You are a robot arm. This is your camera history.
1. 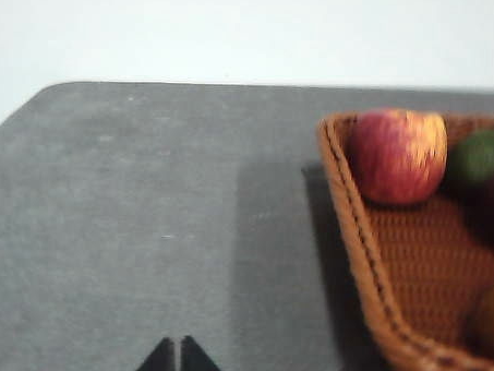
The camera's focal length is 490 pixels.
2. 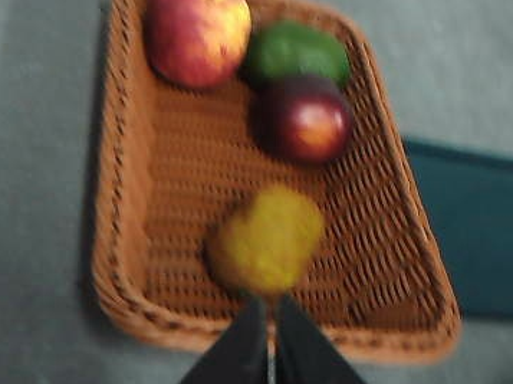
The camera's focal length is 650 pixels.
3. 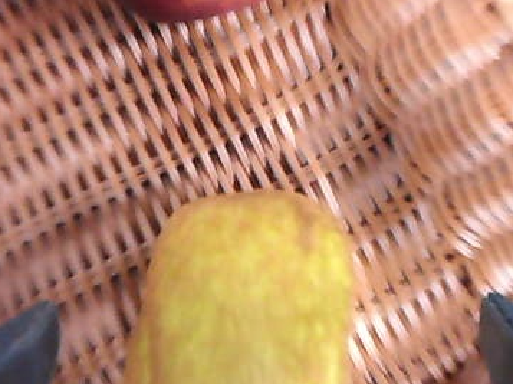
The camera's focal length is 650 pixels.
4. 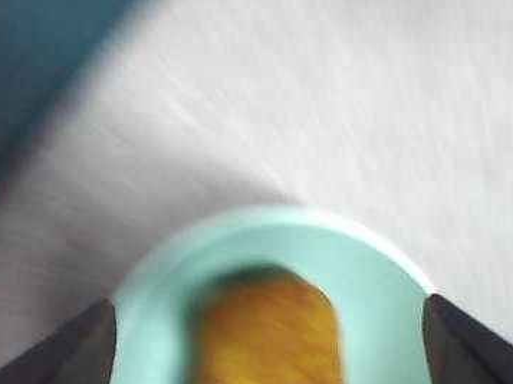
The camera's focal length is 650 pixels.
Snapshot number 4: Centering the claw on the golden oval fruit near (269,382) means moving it 0.1 inches to the left and 2.5 inches down.
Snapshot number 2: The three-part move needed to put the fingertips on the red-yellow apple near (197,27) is 1.9 inches to the left, 0.2 inches up and 12.3 inches forward.
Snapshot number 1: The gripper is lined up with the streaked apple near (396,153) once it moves 6.1 inches to the right and 0.0 inches up.
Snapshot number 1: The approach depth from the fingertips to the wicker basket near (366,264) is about 4.7 inches.
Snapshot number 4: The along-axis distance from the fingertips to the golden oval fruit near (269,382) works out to 2.4 inches.
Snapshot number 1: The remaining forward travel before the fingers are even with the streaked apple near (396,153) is 9.7 inches.
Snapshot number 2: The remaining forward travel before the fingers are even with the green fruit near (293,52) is 13.7 inches.
